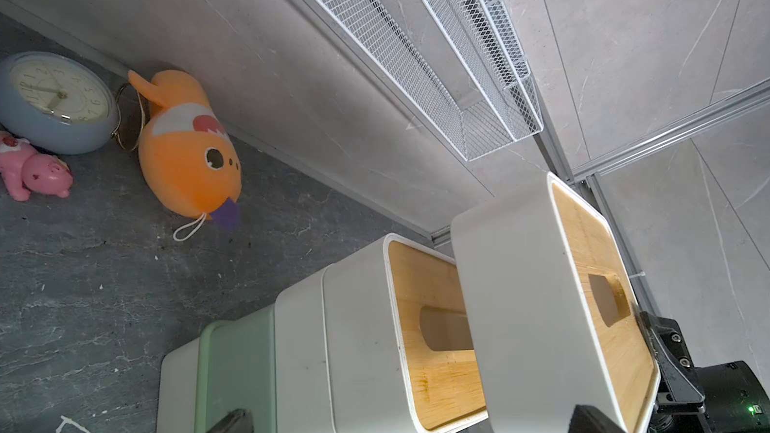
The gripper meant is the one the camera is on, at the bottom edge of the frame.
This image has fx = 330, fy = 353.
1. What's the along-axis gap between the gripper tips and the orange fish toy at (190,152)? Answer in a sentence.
The orange fish toy at (190,152) lies ahead of the gripper tips, along the gripper axis, by 294mm.
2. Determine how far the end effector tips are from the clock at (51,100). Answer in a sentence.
The separation between the fingertips and the clock at (51,100) measures 440mm.
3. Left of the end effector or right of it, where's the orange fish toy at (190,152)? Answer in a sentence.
In this image, the orange fish toy at (190,152) sits on the gripper's left.
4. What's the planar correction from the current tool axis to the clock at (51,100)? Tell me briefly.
It's 341mm left and 63mm up.
